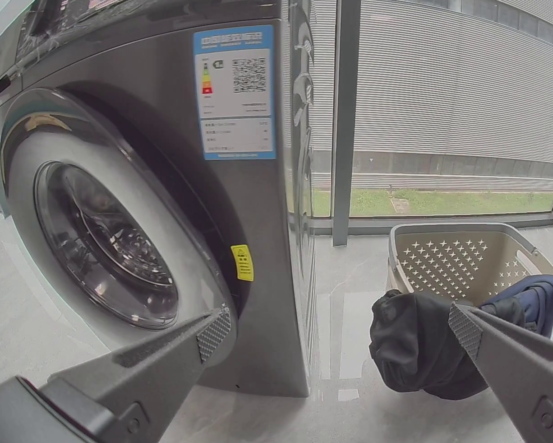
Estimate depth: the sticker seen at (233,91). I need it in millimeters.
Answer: Depth: 174 millimeters.
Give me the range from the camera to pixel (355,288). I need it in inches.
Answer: The camera is 31.7 inches from pixel (355,288).
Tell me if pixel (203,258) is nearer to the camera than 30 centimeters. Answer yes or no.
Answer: yes
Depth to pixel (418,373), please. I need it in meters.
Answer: Estimated at 0.334 meters.
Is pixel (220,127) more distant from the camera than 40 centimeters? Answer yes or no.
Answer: no
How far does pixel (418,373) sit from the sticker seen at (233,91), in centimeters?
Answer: It comes to 49.6 centimeters.
